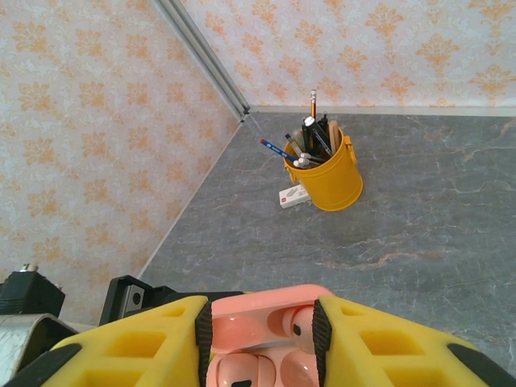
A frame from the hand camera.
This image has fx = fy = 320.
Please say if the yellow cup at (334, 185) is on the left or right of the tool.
right
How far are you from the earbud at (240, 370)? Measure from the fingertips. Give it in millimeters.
41 mm
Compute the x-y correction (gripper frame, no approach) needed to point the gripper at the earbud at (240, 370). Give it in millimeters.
left 8 mm, down 39 mm
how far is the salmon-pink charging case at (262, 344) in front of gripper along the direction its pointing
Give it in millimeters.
16 mm
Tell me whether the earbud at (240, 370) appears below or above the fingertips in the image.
below
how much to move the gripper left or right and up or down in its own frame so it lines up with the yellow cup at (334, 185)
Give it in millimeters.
right 110 mm, down 128 mm
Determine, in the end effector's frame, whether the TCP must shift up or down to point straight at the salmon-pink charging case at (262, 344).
down
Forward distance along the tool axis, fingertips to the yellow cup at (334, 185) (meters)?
0.364 m
